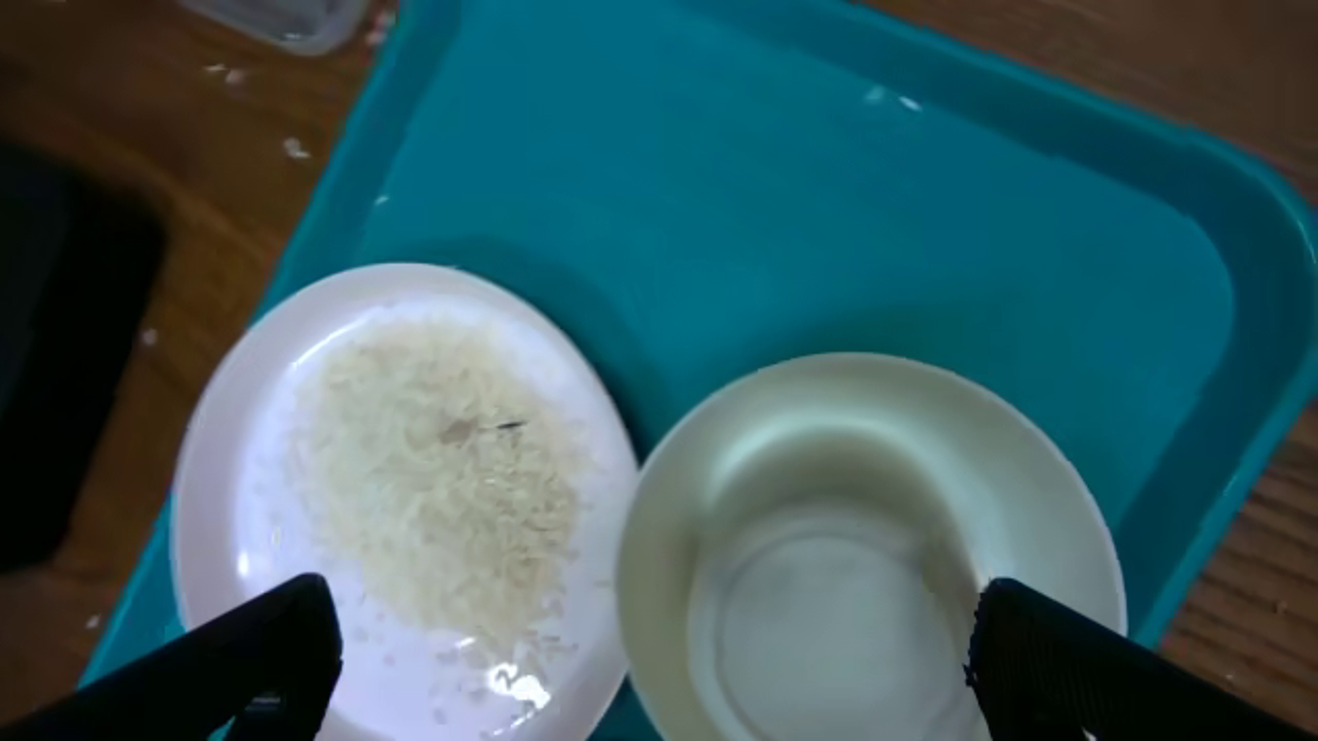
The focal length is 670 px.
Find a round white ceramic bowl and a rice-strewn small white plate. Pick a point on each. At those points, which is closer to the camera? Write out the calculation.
Round white ceramic bowl: pixel (853, 490), depth ≈ 17.1 cm
Rice-strewn small white plate: pixel (408, 696), depth ≈ 23.8 cm
Comparison: 17.1 < 23.8
Closer: round white ceramic bowl
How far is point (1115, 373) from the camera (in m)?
0.191
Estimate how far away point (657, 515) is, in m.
0.177
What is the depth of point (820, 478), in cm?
17.3
